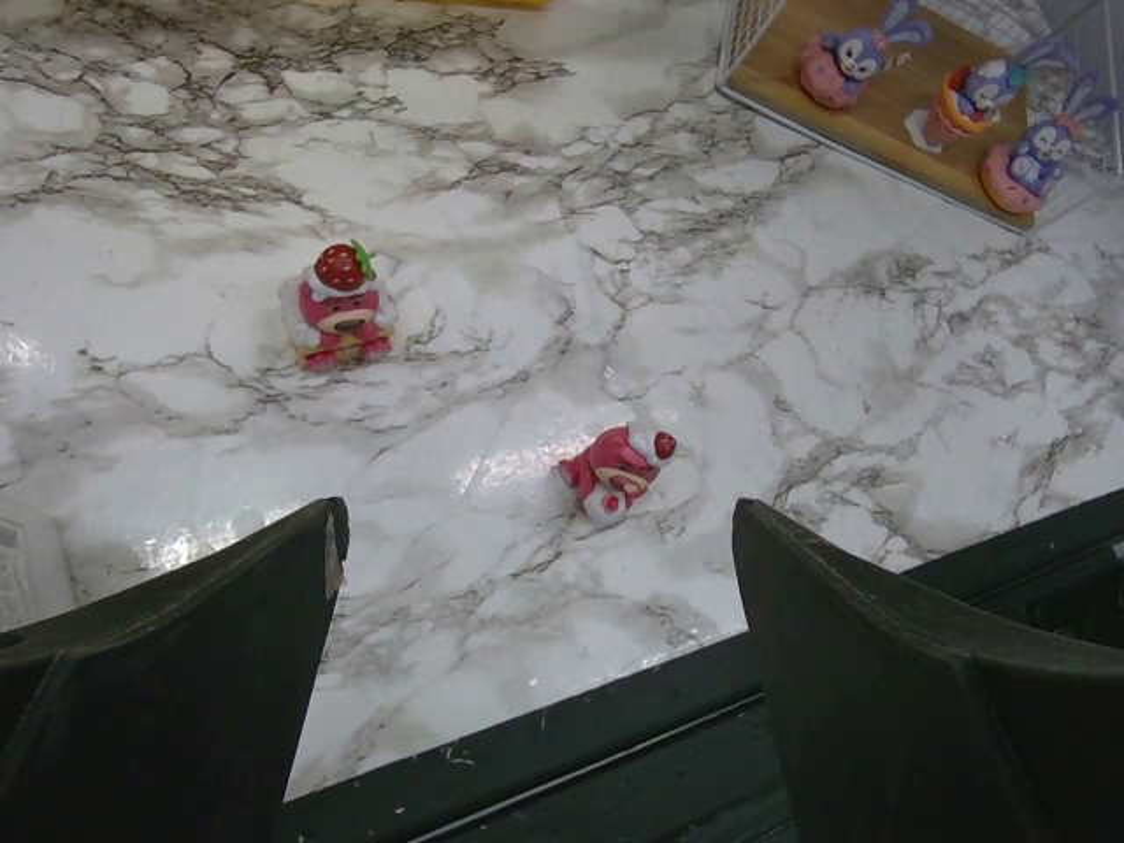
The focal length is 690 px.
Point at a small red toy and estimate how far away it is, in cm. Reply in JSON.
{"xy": [610, 475], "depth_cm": 34.4}
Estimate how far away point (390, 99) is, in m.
0.411
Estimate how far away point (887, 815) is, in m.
0.079
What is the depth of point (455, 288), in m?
0.391
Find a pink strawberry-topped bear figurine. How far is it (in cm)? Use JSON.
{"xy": [338, 308], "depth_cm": 31.6}
